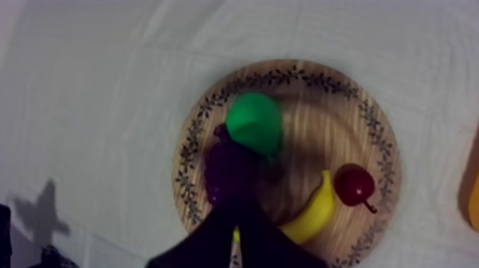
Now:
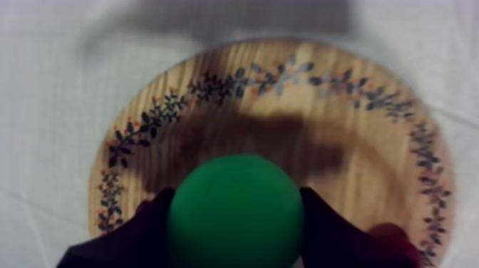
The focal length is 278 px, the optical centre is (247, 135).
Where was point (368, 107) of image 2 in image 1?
[333, 92]
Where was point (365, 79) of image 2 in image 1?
[330, 77]
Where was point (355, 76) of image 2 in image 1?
[325, 76]
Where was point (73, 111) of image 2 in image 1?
[178, 89]
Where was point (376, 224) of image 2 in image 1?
[345, 163]
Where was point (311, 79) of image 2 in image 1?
[303, 77]
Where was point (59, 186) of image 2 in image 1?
[157, 132]
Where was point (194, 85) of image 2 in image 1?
[249, 77]
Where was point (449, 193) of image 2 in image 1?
[391, 145]
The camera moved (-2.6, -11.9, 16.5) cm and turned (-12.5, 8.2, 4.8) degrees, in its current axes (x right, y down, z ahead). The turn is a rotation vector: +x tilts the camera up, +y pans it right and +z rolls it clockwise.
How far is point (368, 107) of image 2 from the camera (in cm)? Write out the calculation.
Match in image 1: (333, 92)
Lens distortion: too large to triangulate
Estimated depth ≈ 16.8 cm
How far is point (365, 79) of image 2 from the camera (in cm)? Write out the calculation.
Match in image 1: (330, 77)
Lens distortion: too large to triangulate
Estimated depth ≈ 16.3 cm
